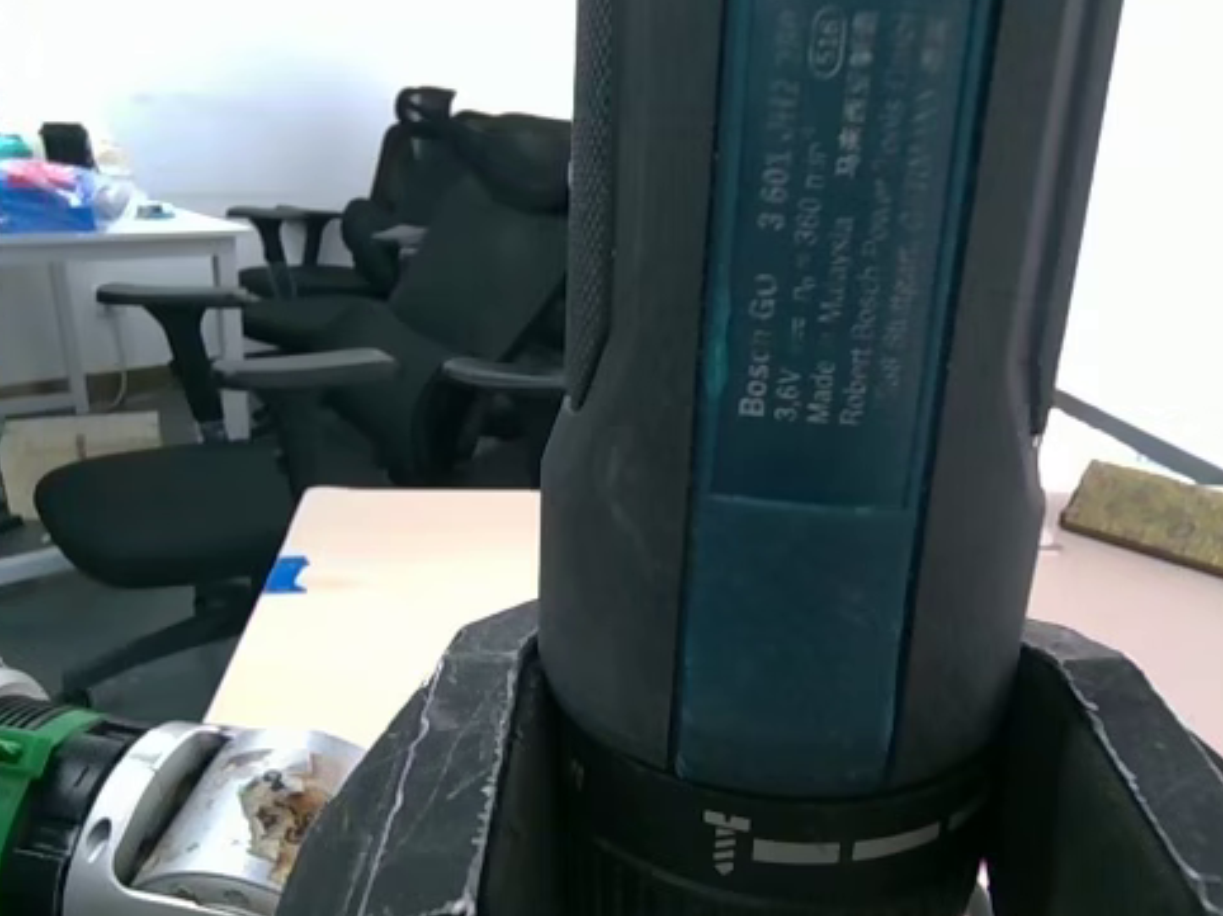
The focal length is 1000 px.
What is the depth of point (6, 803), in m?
0.213
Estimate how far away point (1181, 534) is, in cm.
62.1
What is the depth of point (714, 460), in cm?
6.3
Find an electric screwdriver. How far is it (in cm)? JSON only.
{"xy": [836, 115], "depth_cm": 5.8}
